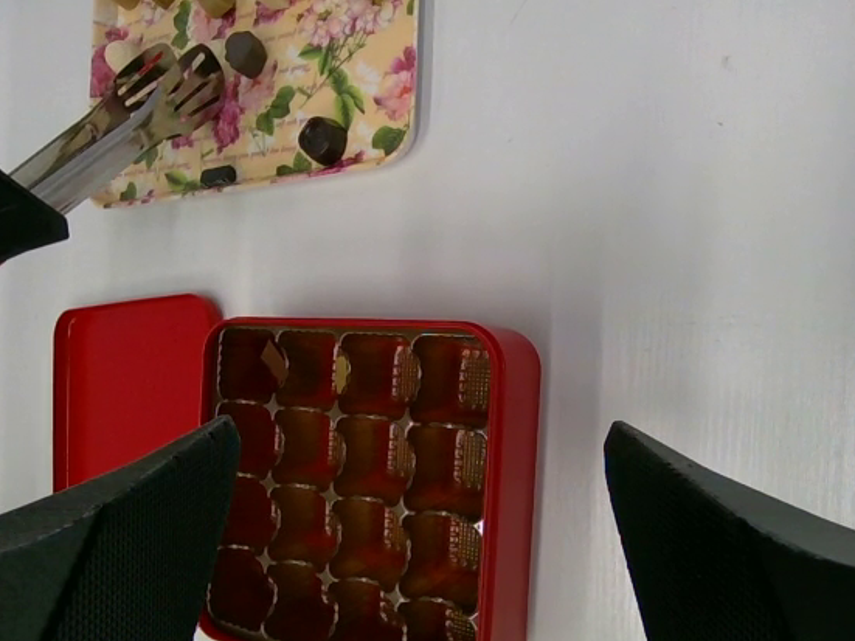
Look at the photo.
Q: Find a chocolate and give the pixel.
A: [321, 138]
Q: Give the pixel coordinates of a red box.
A: [519, 453]
